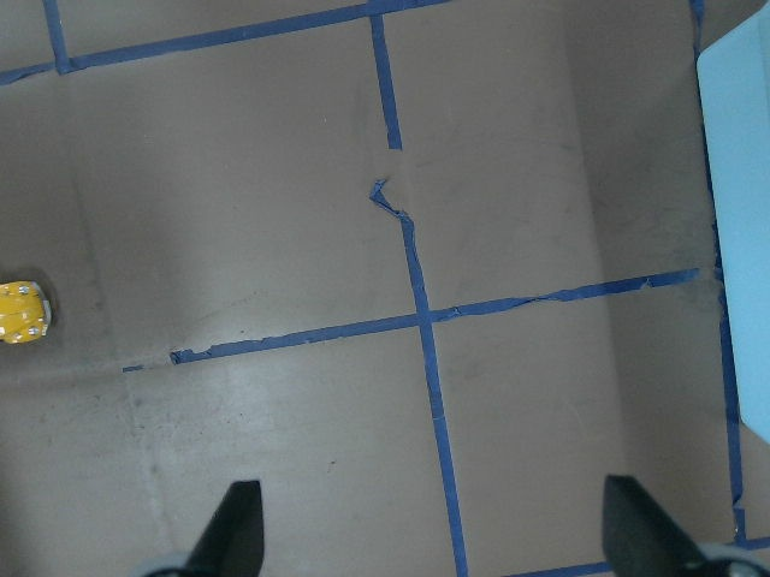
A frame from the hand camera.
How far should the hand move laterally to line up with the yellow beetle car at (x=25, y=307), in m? Left 0.299 metres.
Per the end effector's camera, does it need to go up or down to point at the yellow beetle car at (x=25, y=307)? Up.
